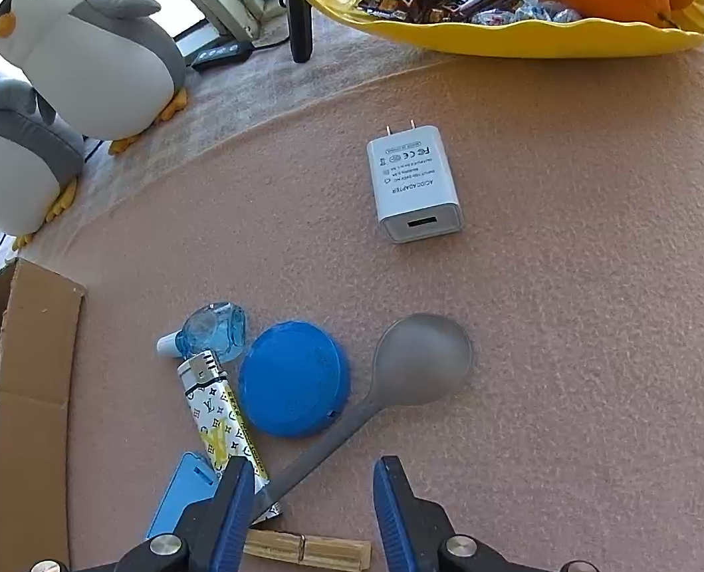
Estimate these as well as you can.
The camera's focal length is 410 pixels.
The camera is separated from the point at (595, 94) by 0.18 meters.
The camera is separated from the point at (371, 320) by 0.17 meters.
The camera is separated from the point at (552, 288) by 0.15 meters.
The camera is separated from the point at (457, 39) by 0.17 meters.
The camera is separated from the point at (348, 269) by 0.19 meters.
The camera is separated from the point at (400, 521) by 0.08 meters.
